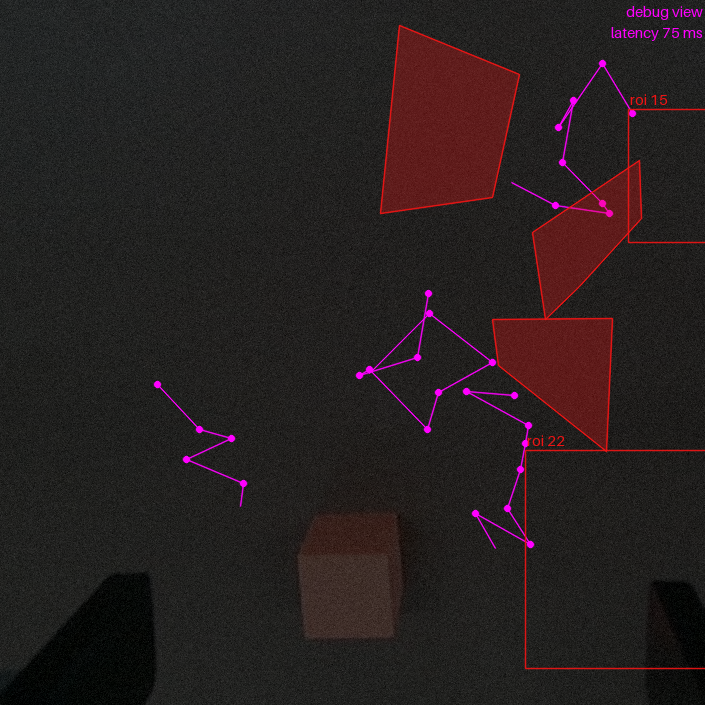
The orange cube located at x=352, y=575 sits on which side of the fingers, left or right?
left
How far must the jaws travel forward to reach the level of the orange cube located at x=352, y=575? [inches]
14.5
